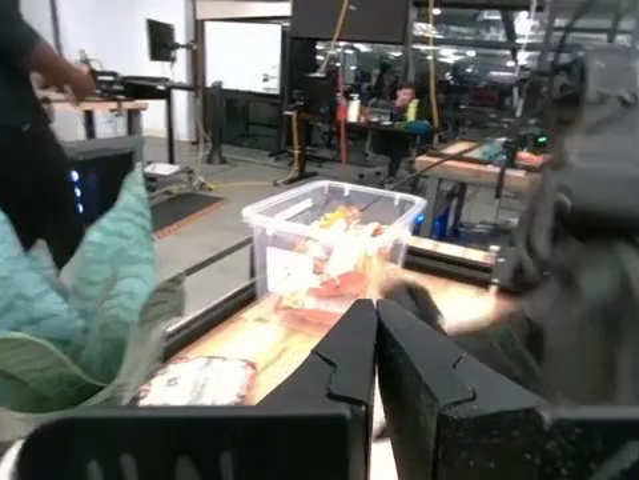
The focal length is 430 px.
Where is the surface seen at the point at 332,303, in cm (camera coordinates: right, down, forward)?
(1.6, 7.9, 54.0)

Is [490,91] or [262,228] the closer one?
[262,228]

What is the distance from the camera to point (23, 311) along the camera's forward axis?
24.3cm

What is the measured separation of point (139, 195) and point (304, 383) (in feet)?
0.906

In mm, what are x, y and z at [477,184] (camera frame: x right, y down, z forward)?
(811, -284, 2188)

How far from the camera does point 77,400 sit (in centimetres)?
23.3

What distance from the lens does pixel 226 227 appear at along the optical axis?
3.805m

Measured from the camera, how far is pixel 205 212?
4.161 meters

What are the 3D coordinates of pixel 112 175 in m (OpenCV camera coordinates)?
(-1.730, -0.540, 3.653)

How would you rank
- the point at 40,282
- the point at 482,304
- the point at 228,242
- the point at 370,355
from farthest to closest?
the point at 228,242 → the point at 482,304 → the point at 40,282 → the point at 370,355

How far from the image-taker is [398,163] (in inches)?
188.39

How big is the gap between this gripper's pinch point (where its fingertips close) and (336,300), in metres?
0.431

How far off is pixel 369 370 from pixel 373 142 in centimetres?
495.2

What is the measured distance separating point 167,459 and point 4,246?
0.875 feet

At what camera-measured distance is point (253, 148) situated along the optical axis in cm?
549.1

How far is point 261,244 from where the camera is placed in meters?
0.532

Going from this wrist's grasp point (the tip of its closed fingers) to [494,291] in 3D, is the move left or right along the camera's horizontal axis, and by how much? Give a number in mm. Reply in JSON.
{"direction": "right", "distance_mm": 295}

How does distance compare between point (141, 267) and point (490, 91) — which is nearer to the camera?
point (141, 267)

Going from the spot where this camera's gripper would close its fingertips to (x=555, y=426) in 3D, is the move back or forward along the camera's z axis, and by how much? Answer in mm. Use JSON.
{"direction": "back", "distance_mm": 75}

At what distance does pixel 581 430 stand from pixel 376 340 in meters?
0.050

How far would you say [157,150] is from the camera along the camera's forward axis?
207.03 inches

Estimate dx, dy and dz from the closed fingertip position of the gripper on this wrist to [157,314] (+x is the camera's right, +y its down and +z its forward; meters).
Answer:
(-0.091, 0.015, 0.099)

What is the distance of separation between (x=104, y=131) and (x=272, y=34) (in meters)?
1.896

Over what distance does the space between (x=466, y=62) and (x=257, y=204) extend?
4491 millimetres

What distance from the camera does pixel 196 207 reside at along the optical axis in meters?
4.260

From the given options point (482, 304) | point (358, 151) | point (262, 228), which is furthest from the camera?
point (358, 151)
